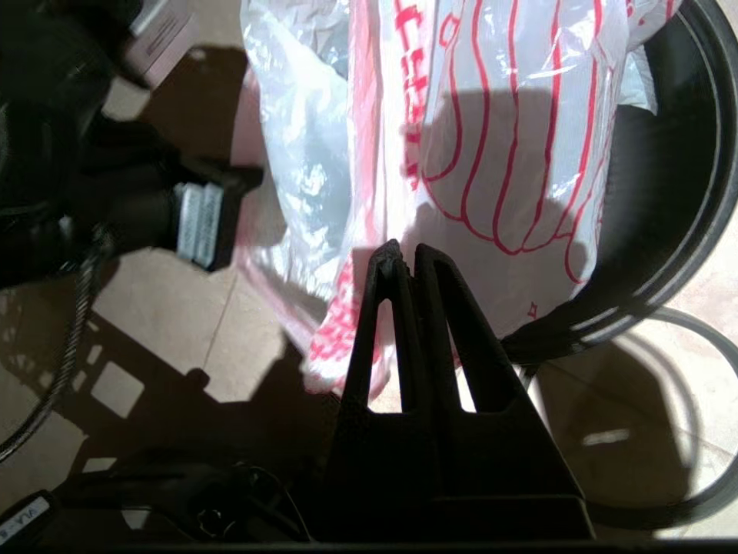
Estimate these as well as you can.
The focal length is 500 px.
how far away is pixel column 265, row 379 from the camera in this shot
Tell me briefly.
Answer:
The camera sees pixel column 265, row 379 at a depth of 26.0 inches.
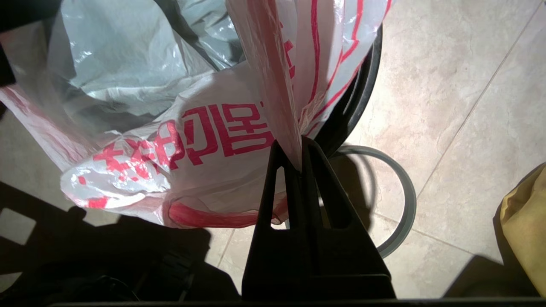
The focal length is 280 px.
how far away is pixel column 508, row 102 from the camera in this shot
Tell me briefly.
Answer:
The camera sees pixel column 508, row 102 at a depth of 18.9 inches.
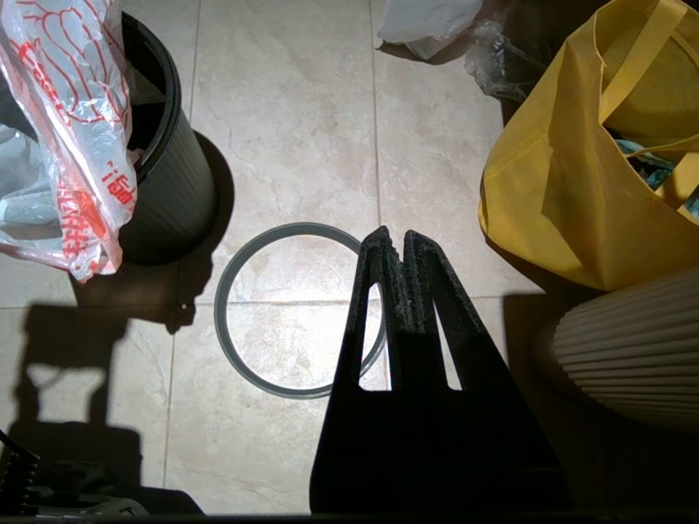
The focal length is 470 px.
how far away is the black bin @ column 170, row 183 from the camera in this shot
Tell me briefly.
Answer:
The camera sees the black bin @ column 170, row 183 at a depth of 21.6 inches.
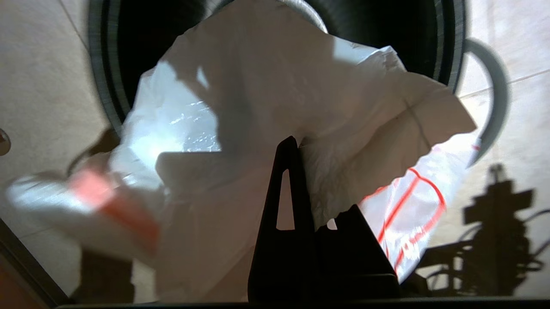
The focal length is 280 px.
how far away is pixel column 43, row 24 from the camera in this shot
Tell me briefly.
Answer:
The camera sees pixel column 43, row 24 at a depth of 16.3 inches.
